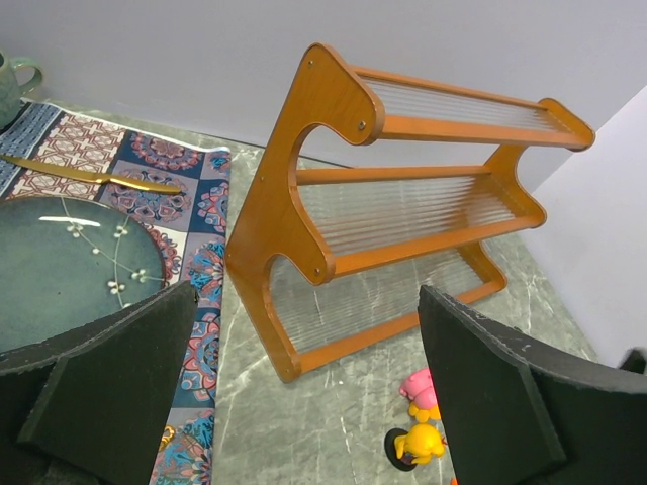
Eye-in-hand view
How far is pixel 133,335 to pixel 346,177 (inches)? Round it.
It's about 16 in.
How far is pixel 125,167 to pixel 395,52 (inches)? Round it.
It's about 18 in.
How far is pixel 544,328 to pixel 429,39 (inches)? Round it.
It's about 22 in.
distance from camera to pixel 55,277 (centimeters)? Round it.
Around 41 cm.
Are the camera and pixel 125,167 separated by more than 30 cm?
yes
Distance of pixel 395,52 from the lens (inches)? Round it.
25 in from the camera.
